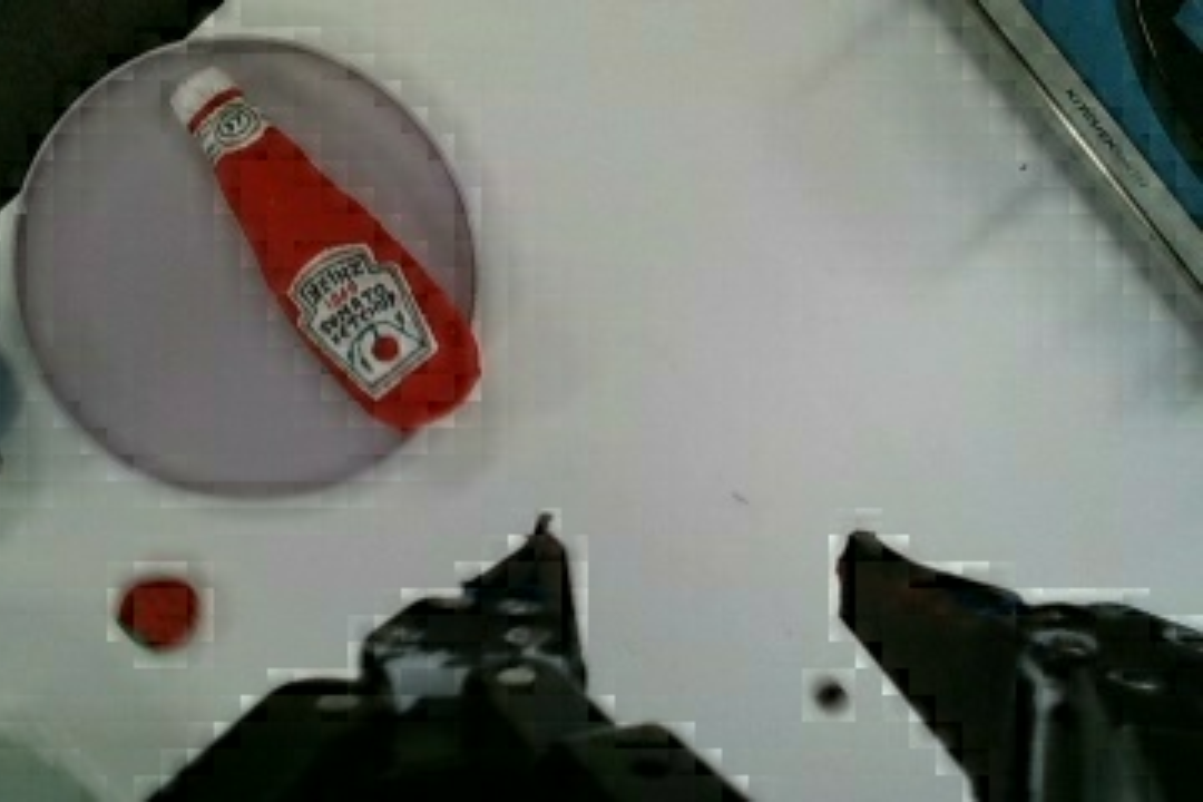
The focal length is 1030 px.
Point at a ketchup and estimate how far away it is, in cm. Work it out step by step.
Location: (379, 322)
Edges: (177, 92), (452, 407)
Span in the image = sqrt((452 - 177)^2 + (407 - 92)^2) = 418 px
Real span: about 20.8 cm
Distance from the camera = focal length * real span / span in the image = 1030 * 20.8 / 418 = 51.3 cm
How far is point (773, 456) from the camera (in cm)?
56.2
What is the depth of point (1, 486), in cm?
54.9
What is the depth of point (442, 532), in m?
0.551
